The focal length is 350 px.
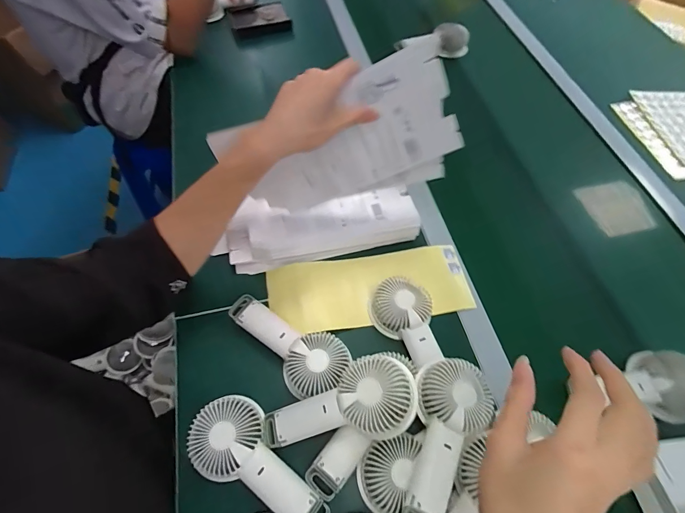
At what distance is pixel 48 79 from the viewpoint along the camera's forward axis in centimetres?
147.1

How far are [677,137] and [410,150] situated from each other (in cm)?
62.7

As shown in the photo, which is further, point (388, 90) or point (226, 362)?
point (226, 362)

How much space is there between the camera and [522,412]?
0.249 m

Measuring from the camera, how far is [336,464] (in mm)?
390

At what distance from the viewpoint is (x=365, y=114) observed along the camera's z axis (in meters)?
0.406

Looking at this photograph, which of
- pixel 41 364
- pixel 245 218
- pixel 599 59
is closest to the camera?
pixel 41 364

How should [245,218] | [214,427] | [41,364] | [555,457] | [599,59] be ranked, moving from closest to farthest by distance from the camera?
[555,457], [41,364], [214,427], [245,218], [599,59]

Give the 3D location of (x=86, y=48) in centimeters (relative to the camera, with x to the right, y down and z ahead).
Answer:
(-59.3, -48.2, 80.7)

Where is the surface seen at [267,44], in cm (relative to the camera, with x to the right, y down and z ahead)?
(-18.5, -52.0, 85.4)

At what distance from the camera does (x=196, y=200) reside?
0.405m

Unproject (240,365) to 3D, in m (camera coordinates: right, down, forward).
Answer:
(-0.136, 0.146, 0.464)

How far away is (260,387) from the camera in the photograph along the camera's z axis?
0.449 metres

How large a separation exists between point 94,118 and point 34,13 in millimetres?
260

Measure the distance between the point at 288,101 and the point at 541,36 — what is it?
3.968ft

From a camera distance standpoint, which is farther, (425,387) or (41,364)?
(425,387)

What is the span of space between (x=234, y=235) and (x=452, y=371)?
358 millimetres

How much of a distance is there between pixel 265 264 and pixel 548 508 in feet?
1.415

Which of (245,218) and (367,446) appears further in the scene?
(245,218)

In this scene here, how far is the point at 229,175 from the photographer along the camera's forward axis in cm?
38.8

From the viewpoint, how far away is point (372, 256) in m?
0.554

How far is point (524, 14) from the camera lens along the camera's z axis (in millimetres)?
1147

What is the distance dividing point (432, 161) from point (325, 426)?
0.356 m
